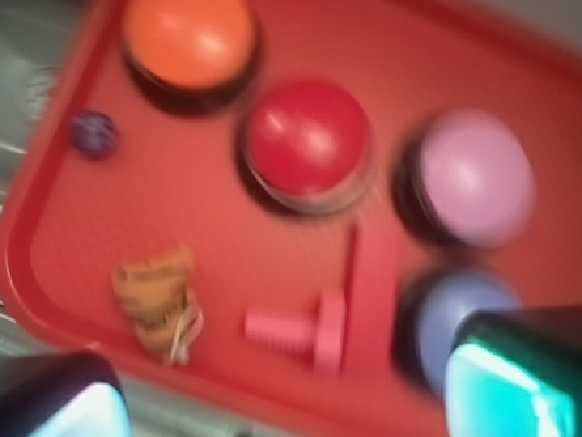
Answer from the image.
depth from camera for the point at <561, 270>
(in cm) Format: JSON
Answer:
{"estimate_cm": 28.6}
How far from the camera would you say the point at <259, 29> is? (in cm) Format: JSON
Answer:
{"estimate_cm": 27.0}
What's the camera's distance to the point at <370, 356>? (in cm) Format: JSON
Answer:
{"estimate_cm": 25.6}
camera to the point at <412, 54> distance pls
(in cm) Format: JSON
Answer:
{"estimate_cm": 29.0}
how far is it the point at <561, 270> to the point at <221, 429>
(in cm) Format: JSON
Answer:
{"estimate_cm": 24.7}
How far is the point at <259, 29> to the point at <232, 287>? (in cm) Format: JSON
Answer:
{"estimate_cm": 16.2}
